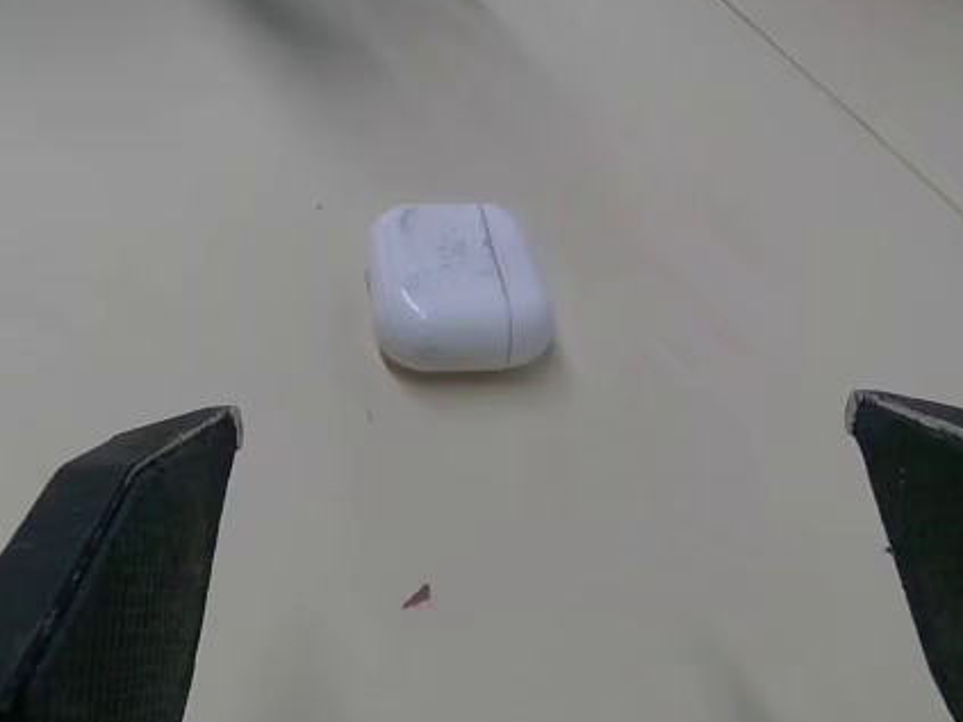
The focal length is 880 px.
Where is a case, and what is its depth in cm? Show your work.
Position in the image: (458, 285)
Edge pixels: (367, 288), (545, 288)
Size in the image = 545 − 367 = 178 px
Physical size ≈ 4.4 cm
Depth = focal length × physical size ÷ size in the image = 880 × 4.4 ÷ 178 = 21.8 cm
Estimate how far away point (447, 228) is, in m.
0.236
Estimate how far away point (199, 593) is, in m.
0.089
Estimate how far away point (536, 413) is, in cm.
21.3
